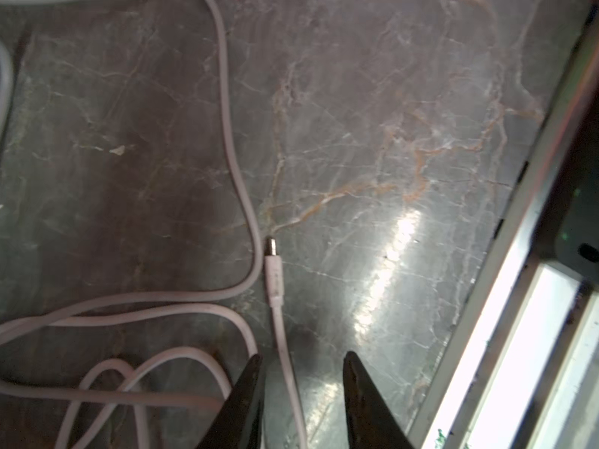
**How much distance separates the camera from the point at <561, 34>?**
Around 12.9cm.

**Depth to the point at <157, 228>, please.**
12.5cm or so.

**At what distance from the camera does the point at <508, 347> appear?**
It's roughly 12.3cm from the lens.

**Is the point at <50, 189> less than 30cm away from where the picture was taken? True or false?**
True.

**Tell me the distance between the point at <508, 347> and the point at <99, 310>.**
roughly 20.0cm

